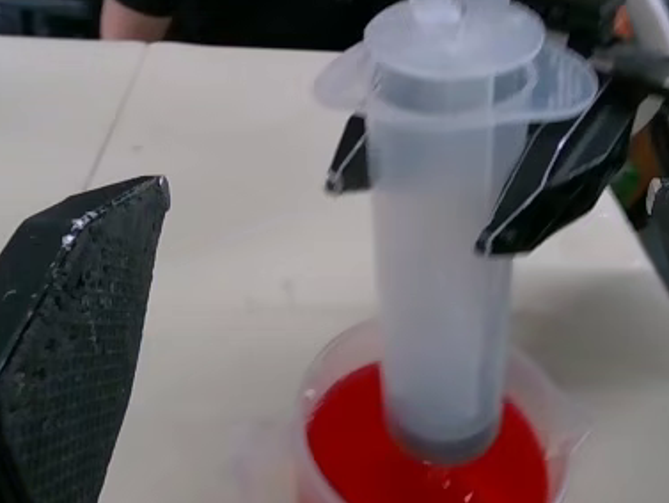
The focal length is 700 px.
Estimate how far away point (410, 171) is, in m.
0.16
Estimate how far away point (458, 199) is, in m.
0.16
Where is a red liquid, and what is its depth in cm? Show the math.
Pixel: (361, 445)
Edge pixels: (308, 428), (547, 494)
Size in the image = √((547 − 308)² + (494 − 428)²) = 248 px
True size ≈ 7.6 cm
Distance from the camera = focal length × true size ÷ size in the image = 700 × 7.6 ÷ 248 = 21.5 cm
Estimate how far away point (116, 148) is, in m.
0.50
